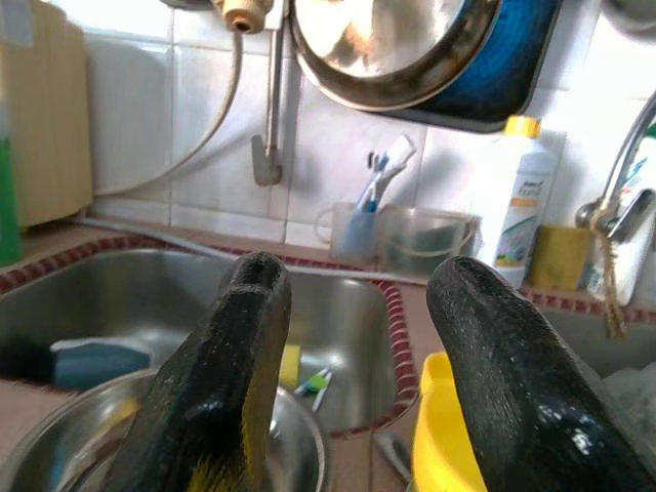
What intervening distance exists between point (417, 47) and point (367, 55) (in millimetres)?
62

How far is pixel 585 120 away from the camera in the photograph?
0.572 metres

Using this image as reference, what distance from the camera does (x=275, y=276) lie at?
0.304 ft

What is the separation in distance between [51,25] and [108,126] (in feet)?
0.507

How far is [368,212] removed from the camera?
0.567 meters

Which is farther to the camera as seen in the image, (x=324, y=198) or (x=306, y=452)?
(x=324, y=198)

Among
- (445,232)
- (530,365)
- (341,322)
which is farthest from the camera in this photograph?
(341,322)

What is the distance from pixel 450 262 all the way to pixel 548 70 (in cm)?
58.7

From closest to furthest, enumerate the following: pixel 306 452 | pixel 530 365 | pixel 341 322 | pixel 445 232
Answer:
pixel 530 365, pixel 306 452, pixel 445 232, pixel 341 322

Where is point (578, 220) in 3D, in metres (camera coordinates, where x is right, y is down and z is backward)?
(0.363, -0.035, -0.599)

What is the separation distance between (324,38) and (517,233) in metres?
0.348

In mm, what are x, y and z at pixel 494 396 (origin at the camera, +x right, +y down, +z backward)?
(27, 25, -69)

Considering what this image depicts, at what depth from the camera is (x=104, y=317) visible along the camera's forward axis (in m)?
0.557

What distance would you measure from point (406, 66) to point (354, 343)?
0.367 meters

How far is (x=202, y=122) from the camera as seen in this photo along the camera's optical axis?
24.54 inches

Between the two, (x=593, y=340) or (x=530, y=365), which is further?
(x=593, y=340)

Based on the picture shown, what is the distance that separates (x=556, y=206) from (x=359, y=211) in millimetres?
296

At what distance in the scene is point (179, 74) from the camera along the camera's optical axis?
609 millimetres

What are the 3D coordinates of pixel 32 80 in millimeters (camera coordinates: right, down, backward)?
(-362, -200, -499)

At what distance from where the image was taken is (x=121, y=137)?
0.640m

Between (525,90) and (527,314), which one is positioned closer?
(527,314)

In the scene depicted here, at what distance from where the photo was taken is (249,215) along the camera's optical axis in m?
0.655

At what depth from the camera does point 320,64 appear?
1.762 ft
